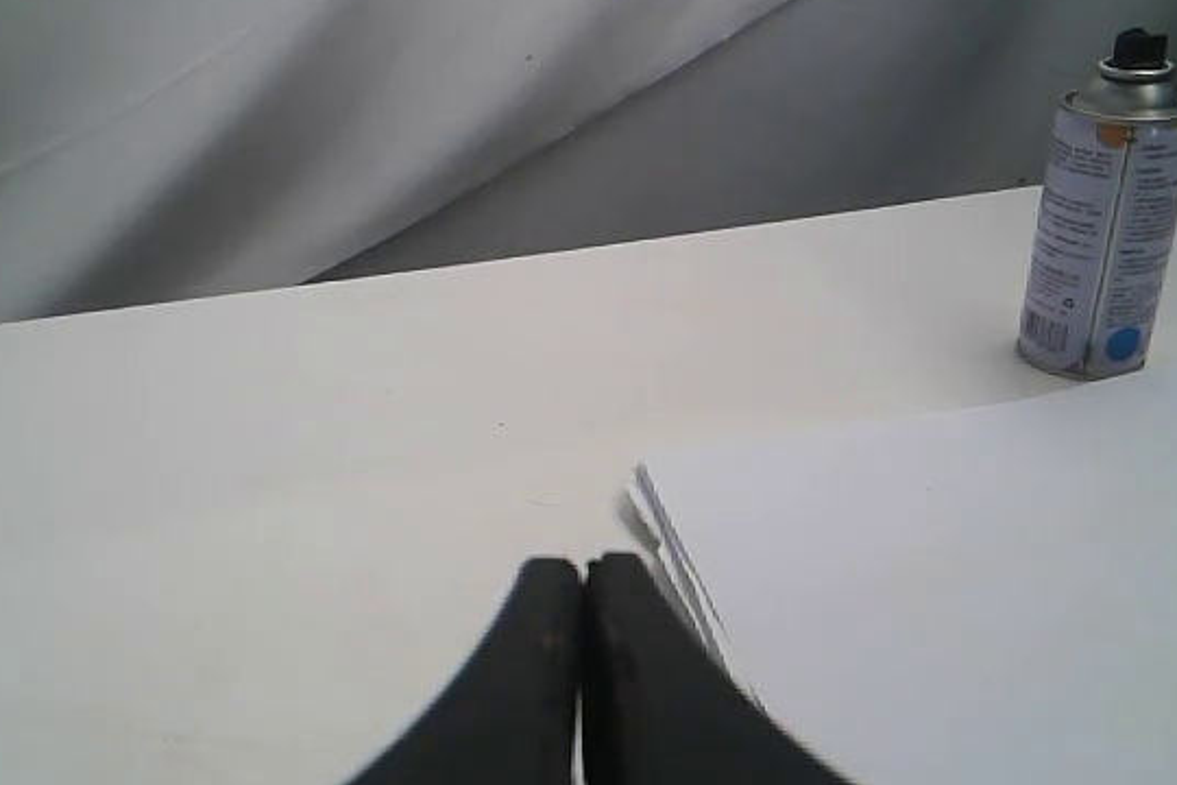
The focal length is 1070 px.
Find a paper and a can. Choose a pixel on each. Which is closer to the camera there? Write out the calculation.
Paper: at (971, 594), depth ≈ 40.2 cm
Can: at (1106, 221), depth ≈ 49.6 cm
Compare the depths: 40.2 < 49.6
Answer: paper
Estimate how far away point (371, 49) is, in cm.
94.8
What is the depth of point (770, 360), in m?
0.58
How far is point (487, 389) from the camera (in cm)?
57.8
